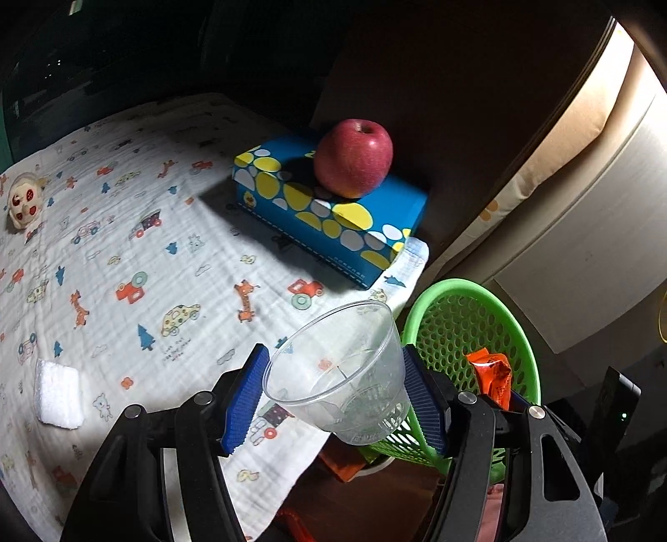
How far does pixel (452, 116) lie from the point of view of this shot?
It's roughly 25.6 centimetres from the lens.
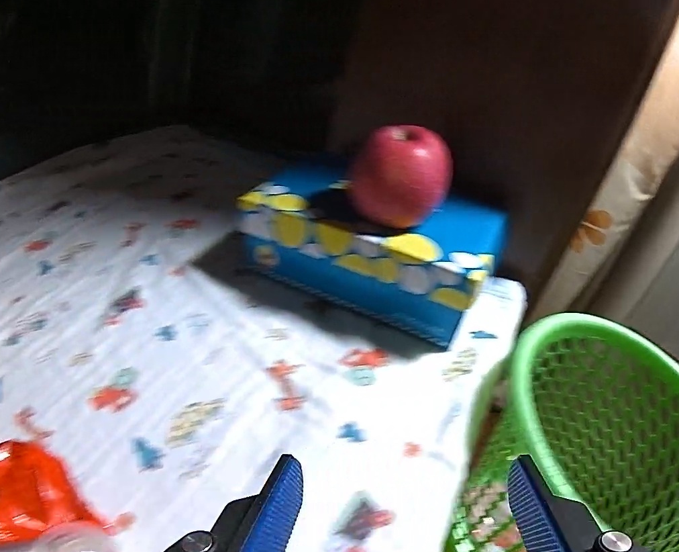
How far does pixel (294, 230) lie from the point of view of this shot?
It's roughly 35.3 centimetres from the lens.
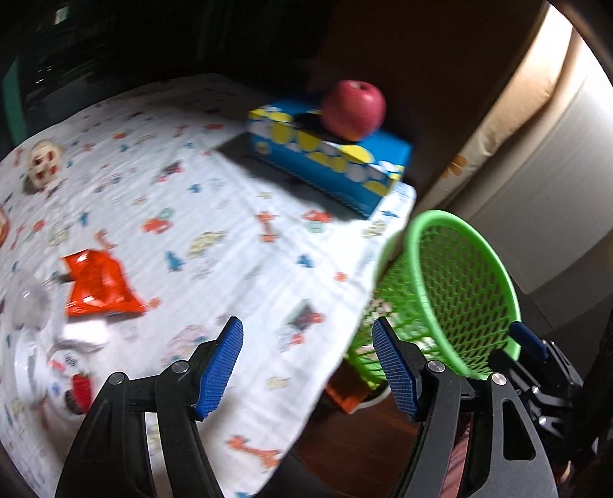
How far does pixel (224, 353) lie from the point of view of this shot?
It's roughly 9.0 centimetres from the lens.
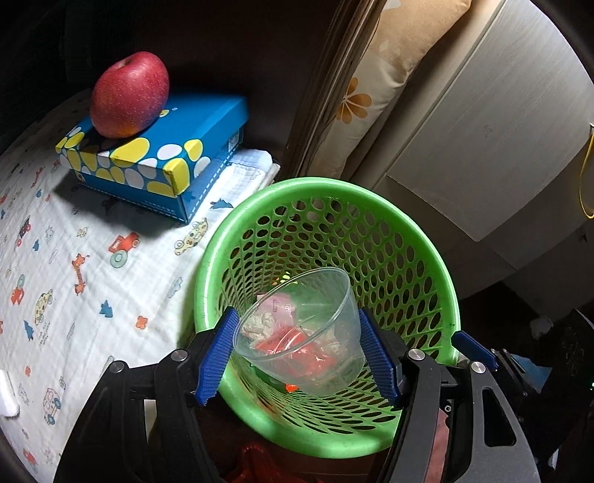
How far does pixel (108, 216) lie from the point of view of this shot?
It's roughly 20.4 centimetres from the lens.
